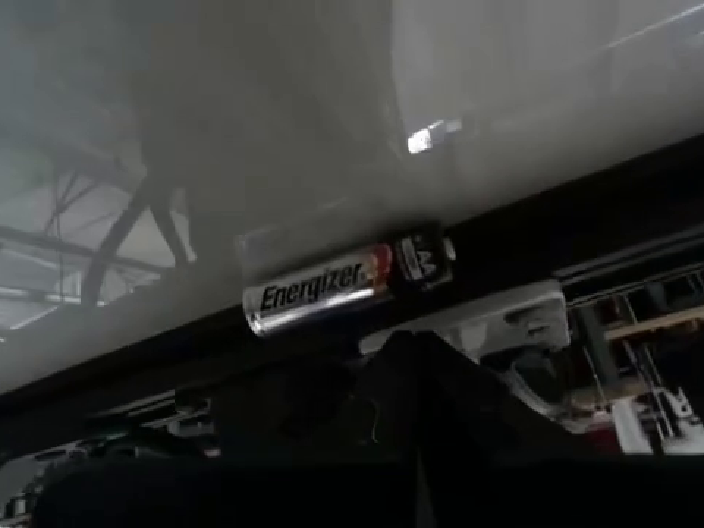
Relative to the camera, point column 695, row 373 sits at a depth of 251.6 centimeters.
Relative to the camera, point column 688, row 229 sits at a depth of 9.5 centimeters.
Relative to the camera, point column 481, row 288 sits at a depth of 10.6 centimeters.
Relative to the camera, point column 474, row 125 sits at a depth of 7.1 centimeters.
